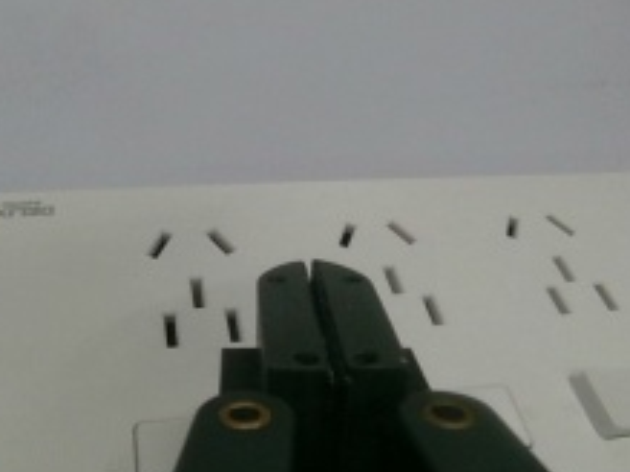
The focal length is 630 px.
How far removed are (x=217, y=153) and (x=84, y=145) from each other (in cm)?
4.2

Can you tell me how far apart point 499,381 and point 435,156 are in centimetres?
10.8

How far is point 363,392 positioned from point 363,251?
0.235ft

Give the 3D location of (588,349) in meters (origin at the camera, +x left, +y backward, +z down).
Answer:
(-0.058, -0.140, 0.025)

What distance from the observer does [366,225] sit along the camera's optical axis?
0.15 metres

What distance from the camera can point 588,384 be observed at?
132mm

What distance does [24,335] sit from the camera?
0.12 m

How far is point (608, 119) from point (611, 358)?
0.477ft

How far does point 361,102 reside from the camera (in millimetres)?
236

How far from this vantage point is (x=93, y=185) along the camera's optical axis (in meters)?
0.18

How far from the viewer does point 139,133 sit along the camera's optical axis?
201 mm

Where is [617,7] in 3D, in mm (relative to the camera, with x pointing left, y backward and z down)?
(-147, -333, -112)

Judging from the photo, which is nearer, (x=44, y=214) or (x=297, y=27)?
(x=44, y=214)

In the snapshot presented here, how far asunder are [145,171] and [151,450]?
0.378 feet

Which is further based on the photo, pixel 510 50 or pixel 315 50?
pixel 510 50

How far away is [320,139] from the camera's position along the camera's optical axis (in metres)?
0.22

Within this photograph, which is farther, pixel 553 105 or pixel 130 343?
pixel 553 105

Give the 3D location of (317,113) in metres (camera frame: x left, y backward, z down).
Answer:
(0.000, -0.226, -0.043)

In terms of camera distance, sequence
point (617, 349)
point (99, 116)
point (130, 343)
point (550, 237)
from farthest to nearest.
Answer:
point (99, 116) > point (550, 237) > point (617, 349) > point (130, 343)

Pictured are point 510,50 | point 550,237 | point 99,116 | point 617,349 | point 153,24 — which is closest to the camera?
point 617,349

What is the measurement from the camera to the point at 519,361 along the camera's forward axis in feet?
0.44

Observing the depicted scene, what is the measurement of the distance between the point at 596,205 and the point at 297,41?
0.14 m

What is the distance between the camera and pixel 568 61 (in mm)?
285
